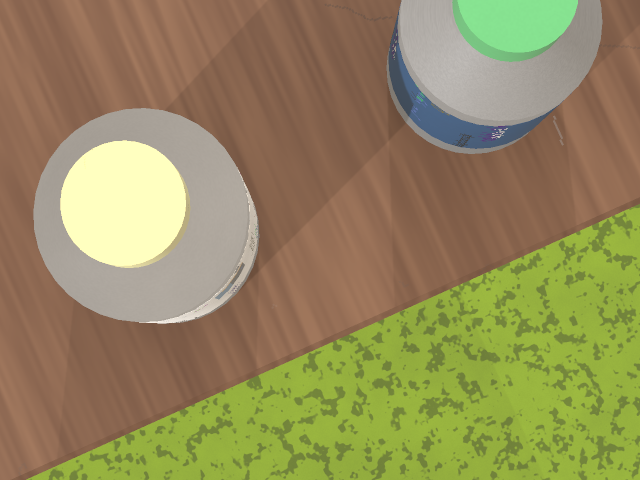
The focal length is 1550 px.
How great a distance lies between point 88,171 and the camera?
0.37m

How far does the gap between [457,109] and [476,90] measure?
10 mm

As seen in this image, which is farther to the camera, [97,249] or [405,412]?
[405,412]

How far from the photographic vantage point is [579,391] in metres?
1.16

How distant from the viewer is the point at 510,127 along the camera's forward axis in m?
0.43

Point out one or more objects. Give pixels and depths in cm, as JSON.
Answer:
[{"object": "bottle", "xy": [145, 218], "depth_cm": 37.0}]

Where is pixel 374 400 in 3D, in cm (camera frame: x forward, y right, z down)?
(116.0, 4.1, 12.0)

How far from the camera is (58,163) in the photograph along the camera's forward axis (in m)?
0.40

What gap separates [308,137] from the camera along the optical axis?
49.2 centimetres

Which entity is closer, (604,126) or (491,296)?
(604,126)

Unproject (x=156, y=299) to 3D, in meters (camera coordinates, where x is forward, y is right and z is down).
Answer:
(0.398, -0.042, 0.015)

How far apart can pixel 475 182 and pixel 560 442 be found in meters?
0.70

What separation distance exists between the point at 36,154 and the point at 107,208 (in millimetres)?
130

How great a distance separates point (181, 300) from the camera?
40.1cm

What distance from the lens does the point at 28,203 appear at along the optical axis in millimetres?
491

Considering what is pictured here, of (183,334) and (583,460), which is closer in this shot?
(183,334)

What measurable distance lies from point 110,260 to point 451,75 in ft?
0.34

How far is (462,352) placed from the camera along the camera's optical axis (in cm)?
116.2
